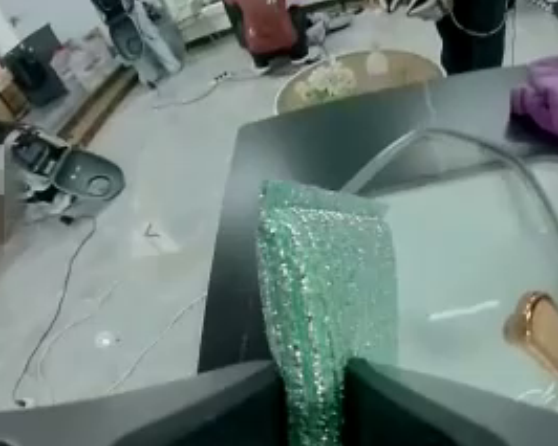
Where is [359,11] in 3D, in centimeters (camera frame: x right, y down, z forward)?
(81.9, -230.2, 291.9)

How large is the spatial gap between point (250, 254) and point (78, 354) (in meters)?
1.535

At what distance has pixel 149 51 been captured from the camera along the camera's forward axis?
294.2cm

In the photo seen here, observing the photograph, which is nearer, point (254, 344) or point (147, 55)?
point (254, 344)

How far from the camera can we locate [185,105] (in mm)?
2606

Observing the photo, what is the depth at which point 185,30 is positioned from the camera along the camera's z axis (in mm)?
3585

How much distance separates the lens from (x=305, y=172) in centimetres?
34.1

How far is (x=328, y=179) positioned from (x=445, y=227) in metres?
0.129

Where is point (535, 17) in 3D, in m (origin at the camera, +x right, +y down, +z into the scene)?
(2.243, -1.851, 1.920)

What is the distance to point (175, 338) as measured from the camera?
1270 millimetres

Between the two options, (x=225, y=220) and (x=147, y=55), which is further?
(x=147, y=55)

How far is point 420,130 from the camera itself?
0.319 metres

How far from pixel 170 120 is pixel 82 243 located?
48.23 inches

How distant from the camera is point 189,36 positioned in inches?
143.69

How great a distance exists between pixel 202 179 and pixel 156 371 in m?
1.090

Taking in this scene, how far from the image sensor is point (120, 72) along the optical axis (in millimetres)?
3701

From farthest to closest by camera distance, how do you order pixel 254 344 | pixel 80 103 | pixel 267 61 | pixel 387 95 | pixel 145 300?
pixel 80 103, pixel 267 61, pixel 145 300, pixel 387 95, pixel 254 344
